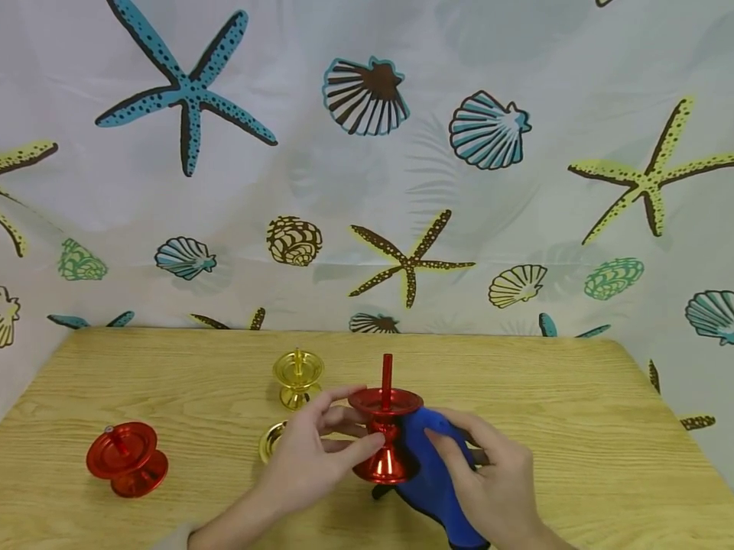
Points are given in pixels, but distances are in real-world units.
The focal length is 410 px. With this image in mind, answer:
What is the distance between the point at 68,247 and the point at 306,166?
39.3cm

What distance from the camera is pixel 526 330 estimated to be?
759 millimetres

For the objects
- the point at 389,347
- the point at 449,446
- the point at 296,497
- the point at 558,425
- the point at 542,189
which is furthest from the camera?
the point at 389,347

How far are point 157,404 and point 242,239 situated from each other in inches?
11.86

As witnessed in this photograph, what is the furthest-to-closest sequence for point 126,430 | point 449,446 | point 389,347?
point 389,347 > point 126,430 > point 449,446

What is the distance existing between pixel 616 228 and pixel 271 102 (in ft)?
1.664

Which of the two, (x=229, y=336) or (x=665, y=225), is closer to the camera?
(x=665, y=225)

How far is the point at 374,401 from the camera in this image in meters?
0.409

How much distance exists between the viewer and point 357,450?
35.7 centimetres

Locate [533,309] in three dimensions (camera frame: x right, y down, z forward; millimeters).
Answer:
(289, 66, 718)

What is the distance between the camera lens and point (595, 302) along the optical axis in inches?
27.80

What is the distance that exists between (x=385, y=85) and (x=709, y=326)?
581mm

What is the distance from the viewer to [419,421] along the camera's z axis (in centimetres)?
37.2

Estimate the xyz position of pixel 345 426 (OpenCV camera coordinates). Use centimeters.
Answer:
(-2.2, 17.6, 42.6)

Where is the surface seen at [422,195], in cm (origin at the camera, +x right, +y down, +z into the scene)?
(7.3, -11.7, 53.8)

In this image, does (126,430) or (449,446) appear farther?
(126,430)

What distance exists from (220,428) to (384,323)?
1.059 ft

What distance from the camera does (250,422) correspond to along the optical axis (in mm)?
577

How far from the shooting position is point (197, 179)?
0.512m

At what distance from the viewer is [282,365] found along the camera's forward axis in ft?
1.879

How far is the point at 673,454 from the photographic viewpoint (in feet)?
1.940

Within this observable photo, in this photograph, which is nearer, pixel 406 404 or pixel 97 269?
pixel 406 404

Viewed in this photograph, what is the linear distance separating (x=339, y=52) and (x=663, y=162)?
42.5 centimetres
